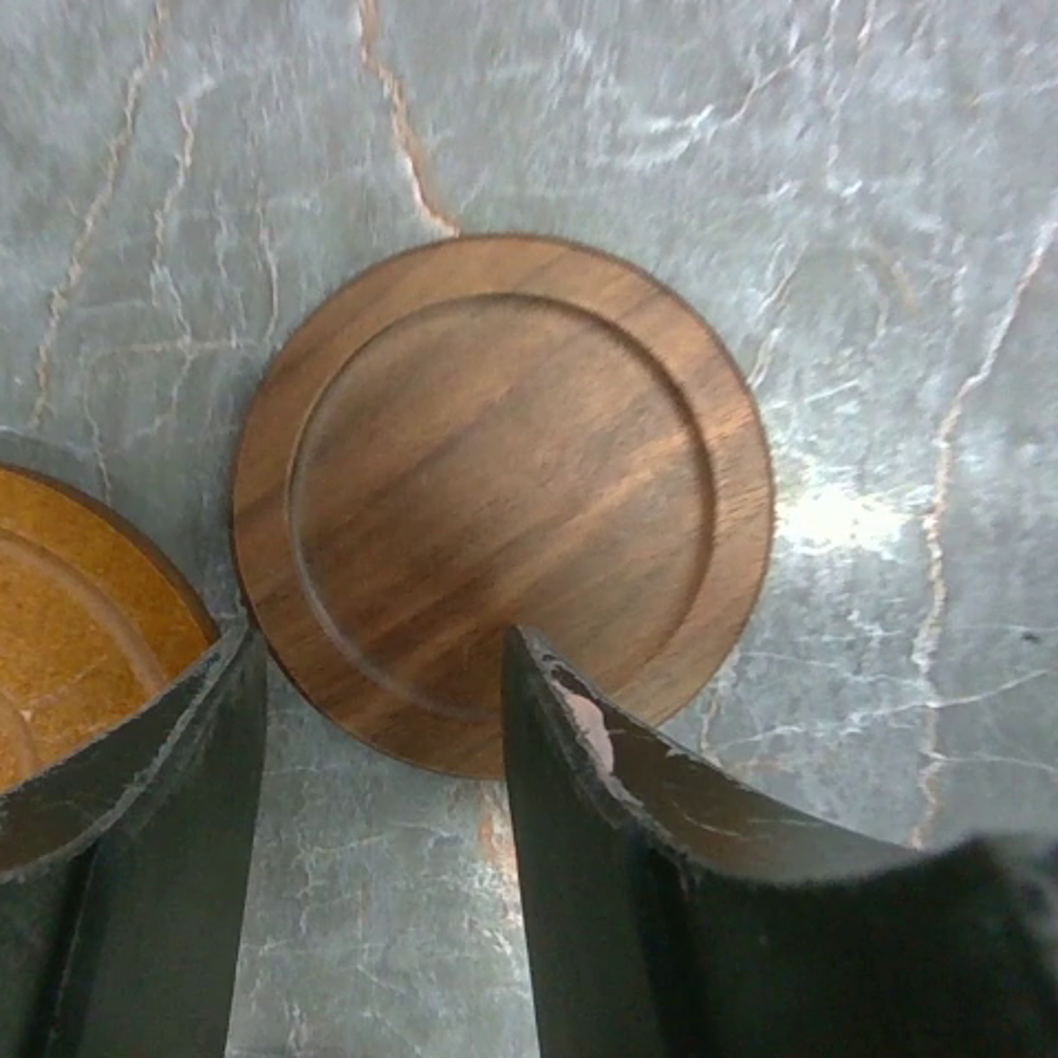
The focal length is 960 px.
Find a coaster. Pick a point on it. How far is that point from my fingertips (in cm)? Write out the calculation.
Where the fingertips would meet: at (379, 651), depth ≈ 14.9 cm
Coaster: at (503, 472), depth ≈ 15.8 cm
Forward = object depth - fingertip depth = 15.8 - 14.9 = 0.9 cm
Right of the fingertips ≈ 2.0 cm
Down from the fingertips ≈ -2.8 cm
Distance = √(forward² + right² + down²) = √(0.9² + 2.0² + (-2.8)²) = 3.6 cm
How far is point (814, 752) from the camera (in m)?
0.17
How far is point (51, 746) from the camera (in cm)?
15.7
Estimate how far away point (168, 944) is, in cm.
8.3
